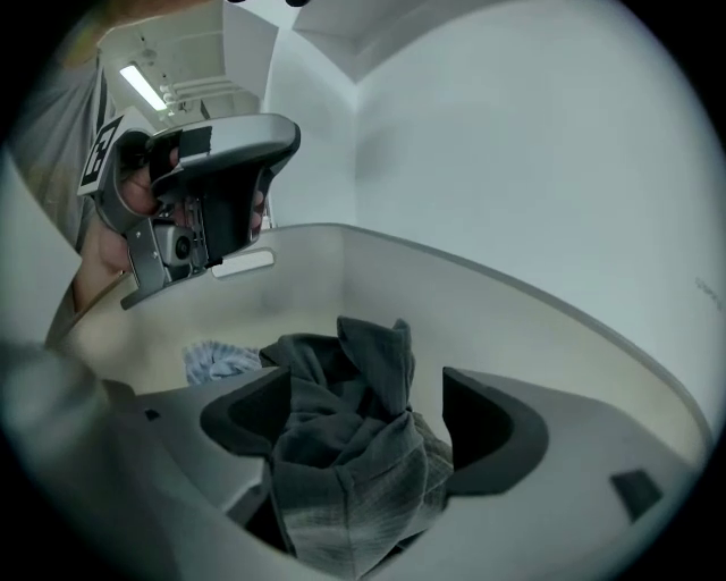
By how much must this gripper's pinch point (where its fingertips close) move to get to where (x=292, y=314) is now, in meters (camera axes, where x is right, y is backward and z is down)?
(-0.095, -0.126, -0.016)

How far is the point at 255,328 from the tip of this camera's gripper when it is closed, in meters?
0.18

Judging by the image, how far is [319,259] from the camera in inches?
8.56

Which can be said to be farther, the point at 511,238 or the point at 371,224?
the point at 371,224

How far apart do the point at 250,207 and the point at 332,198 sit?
284mm

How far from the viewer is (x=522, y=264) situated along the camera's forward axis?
0.469 feet

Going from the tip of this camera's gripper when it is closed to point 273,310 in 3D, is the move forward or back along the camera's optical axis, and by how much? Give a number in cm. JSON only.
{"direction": "forward", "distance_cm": 11.2}

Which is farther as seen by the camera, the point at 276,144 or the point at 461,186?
the point at 461,186

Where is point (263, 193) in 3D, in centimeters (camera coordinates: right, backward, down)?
(-8.4, -12.1, -8.0)

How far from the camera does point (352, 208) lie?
0.39 m

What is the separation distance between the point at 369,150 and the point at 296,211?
197 mm

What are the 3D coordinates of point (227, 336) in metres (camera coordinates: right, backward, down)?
(-0.191, -0.200, 0.067)

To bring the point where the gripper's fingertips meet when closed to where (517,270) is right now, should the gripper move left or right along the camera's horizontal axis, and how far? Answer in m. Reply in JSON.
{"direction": "right", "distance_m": 0.175}

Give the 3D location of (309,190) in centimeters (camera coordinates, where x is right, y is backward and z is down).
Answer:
(-11.4, -32.2, -20.9)

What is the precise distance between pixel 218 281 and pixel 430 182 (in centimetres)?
31.0

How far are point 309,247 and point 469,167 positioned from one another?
0.722ft

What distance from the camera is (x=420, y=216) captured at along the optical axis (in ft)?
0.81

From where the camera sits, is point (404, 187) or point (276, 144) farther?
point (404, 187)

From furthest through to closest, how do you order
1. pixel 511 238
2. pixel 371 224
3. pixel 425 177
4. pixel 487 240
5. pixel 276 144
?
pixel 371 224 → pixel 425 177 → pixel 487 240 → pixel 511 238 → pixel 276 144

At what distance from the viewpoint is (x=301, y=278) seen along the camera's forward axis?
21.9 centimetres

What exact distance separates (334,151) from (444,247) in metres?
0.31

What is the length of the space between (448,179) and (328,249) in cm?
18.2

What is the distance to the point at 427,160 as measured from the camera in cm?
20.2

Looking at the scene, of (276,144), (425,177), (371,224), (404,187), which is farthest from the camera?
(371,224)

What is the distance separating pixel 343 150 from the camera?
315 mm

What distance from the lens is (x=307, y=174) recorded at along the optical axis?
1.006ft

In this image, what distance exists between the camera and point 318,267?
222 mm
